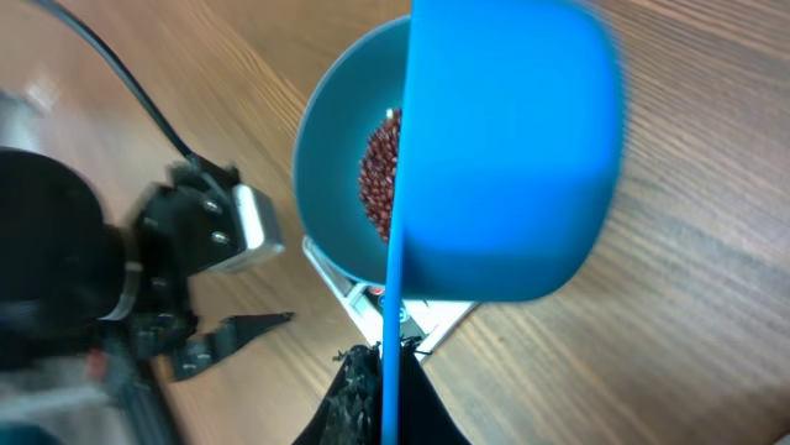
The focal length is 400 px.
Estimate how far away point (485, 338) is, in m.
0.297
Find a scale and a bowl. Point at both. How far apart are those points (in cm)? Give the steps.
Scale: pixel (428, 317), depth ≈ 30.0 cm
Bowl: pixel (361, 85), depth ≈ 28.7 cm
Gap across the image ≈ 17.6 cm
Depth gap = 30.0 − 28.7 = 1.3 cm
Total distance = √(gap across the image² + depth gap²) = √(17.6² + 1.3²) = 17.6 cm
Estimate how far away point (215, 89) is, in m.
0.503
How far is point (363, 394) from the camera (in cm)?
6.9
